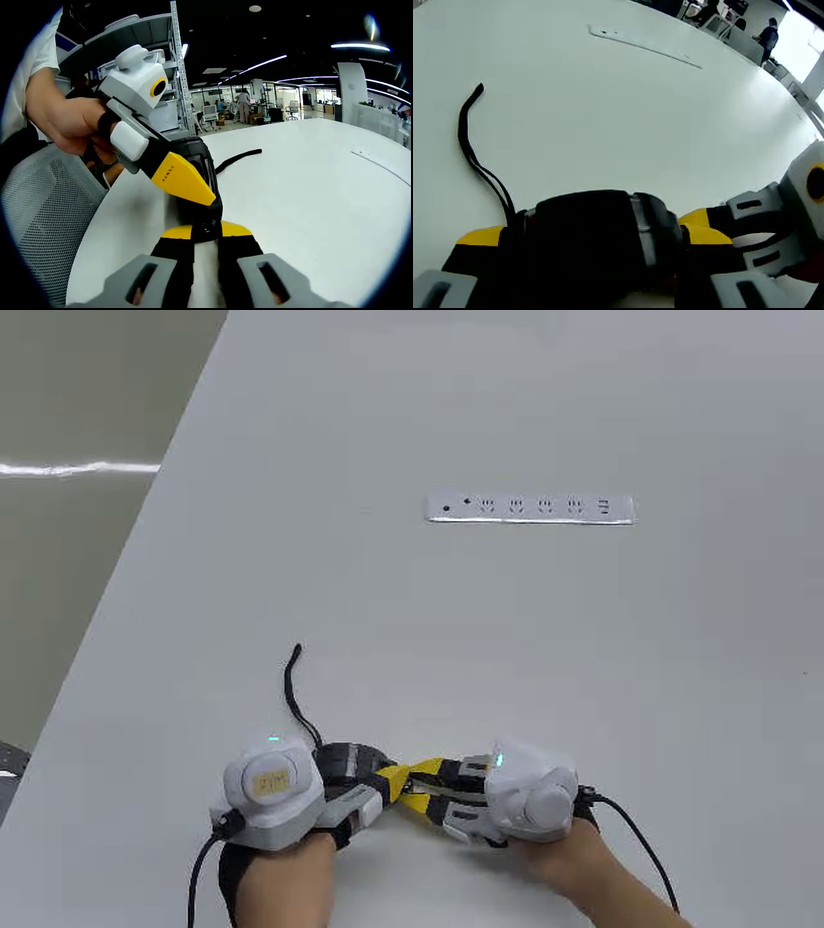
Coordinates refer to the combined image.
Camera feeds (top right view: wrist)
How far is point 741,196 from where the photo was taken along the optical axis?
16.3 centimetres

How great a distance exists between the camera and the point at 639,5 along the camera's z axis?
79.5 cm

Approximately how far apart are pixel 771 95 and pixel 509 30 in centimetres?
99.0

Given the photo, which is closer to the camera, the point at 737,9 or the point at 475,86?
the point at 475,86

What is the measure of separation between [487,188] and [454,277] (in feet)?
0.314

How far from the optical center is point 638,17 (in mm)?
611

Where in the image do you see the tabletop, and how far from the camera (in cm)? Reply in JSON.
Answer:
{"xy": [589, 108], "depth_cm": 23.5}

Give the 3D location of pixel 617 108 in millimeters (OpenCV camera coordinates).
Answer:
(0, -55, 253)

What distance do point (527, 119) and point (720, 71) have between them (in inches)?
23.03

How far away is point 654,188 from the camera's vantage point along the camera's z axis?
7.88 inches

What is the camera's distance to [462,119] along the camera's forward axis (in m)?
0.156

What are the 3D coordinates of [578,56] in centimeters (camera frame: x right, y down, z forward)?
(-6.0, -14.9, 29.9)

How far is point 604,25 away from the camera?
0.438m

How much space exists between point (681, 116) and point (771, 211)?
190 mm

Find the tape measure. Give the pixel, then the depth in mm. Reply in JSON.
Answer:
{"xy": [583, 255], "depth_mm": 73}

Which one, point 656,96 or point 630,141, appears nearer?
point 630,141

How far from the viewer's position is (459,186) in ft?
0.422

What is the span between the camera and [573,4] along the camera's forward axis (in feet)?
1.577

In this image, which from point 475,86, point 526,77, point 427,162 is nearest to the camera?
point 427,162
